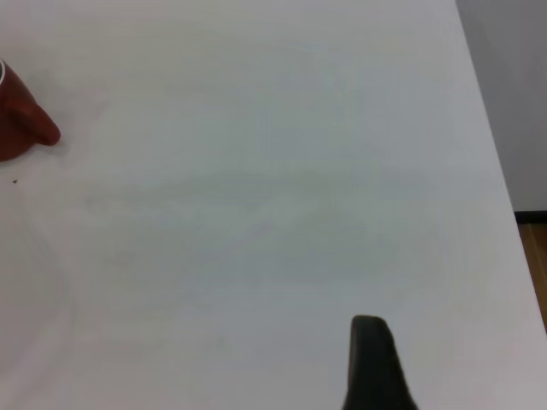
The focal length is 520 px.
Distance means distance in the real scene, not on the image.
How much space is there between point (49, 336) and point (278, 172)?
0.714ft

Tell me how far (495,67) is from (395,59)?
31.9 cm

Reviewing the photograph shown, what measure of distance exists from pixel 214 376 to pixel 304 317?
0.08m

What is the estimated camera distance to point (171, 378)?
1.198 feet

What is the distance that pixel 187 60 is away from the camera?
0.50 meters

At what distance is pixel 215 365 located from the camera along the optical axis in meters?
0.37

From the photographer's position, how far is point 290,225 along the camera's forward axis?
0.42 metres

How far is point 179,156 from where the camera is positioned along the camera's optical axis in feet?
1.48

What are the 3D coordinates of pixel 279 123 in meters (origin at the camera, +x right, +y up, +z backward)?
(0.010, 0.078, -0.471)

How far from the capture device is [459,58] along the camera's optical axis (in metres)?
0.52

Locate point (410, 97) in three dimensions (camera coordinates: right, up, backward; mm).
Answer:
(133, 105, -492)

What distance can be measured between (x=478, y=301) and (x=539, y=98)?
553mm

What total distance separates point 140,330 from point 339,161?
8.51 inches

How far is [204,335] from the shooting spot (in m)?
0.38

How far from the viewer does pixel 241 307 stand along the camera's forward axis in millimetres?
391

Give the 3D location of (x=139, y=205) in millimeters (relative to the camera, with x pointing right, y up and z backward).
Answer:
(-106, 3, -427)

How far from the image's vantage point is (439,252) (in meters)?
0.42

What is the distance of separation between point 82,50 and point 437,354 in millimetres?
414
